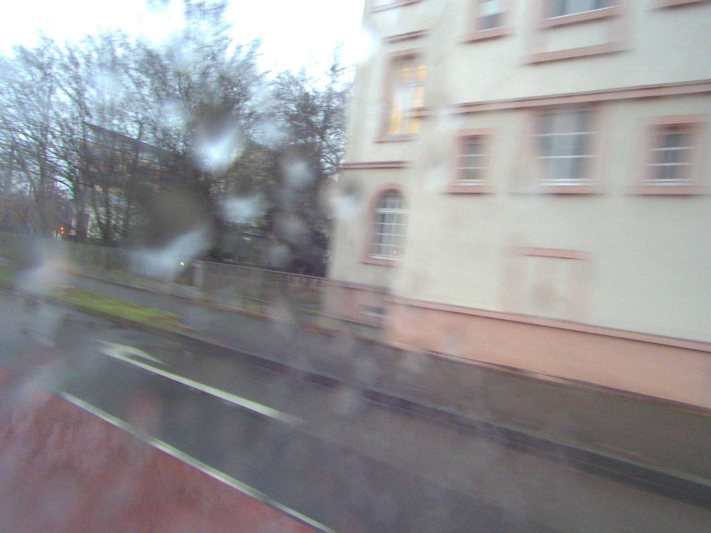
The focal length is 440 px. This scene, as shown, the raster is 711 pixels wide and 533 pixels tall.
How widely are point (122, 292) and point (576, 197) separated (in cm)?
1334

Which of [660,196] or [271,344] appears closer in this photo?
[660,196]

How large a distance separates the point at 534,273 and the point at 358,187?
7.66 m

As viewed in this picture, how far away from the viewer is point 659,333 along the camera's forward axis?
6805mm

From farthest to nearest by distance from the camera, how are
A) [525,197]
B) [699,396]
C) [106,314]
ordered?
[106,314]
[525,197]
[699,396]

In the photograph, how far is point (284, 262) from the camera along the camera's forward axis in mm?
19782

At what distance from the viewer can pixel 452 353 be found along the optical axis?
27.6ft

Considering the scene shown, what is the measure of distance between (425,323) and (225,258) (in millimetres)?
25371

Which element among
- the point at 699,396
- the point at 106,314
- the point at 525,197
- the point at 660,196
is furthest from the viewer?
the point at 106,314

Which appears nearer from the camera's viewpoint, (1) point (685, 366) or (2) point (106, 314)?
(1) point (685, 366)

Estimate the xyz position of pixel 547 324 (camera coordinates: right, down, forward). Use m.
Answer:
(3.31, 0.97, 7.56)

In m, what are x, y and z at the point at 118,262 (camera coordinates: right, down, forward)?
(-8.79, -0.15, 16.23)

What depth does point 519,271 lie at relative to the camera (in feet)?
26.0

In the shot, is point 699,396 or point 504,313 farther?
point 504,313

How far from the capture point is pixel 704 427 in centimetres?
601

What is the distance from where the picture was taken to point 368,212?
1403 cm

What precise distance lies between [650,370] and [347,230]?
9395 millimetres

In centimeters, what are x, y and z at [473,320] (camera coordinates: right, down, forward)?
(223, 97, 825)

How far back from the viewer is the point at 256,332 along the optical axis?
30.3 feet

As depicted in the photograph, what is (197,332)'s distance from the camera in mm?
8493

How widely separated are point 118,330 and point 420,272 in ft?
20.2

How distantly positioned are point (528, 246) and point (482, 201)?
1188mm

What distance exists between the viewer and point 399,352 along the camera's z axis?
348 inches
